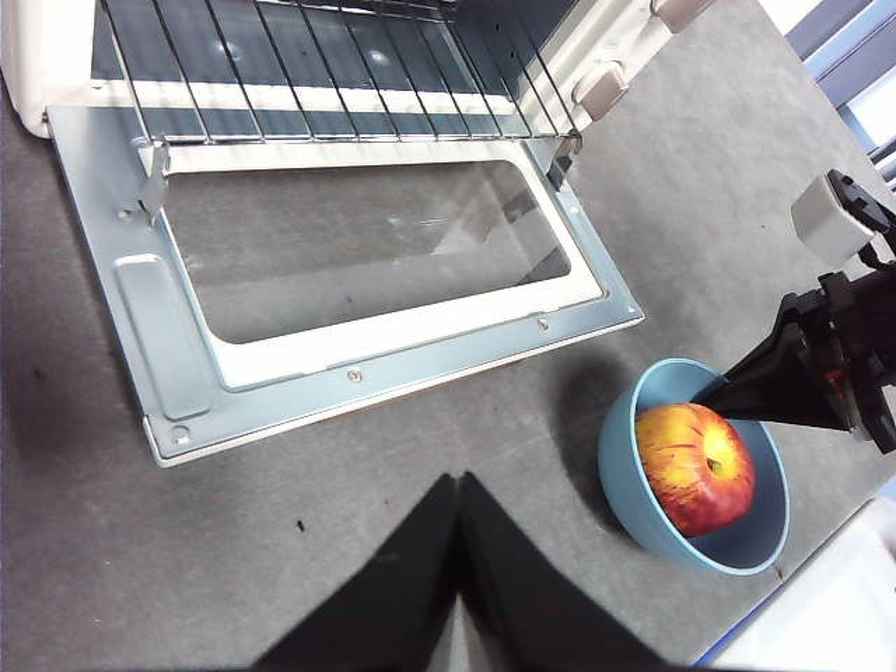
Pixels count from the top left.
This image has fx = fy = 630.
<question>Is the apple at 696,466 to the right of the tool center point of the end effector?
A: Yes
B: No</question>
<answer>A: Yes</answer>
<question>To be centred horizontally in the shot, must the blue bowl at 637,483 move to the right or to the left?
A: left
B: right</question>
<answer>A: left</answer>
